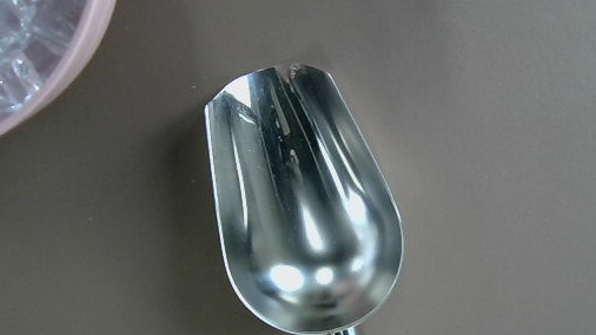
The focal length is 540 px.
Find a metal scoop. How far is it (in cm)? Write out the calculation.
Position in the image: (311, 224)
Endpoints: (233, 287), (400, 263)
Apparent size = √((400 − 233)² + (287 − 263)²) = 169 px
Physical size ≈ 9.1 cm
Depth = focal length × physical size ÷ apparent size = 540 × 9.1 ÷ 169 = 29.1 cm
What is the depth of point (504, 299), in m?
0.351
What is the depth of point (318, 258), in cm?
31.3
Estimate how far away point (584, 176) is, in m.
0.333
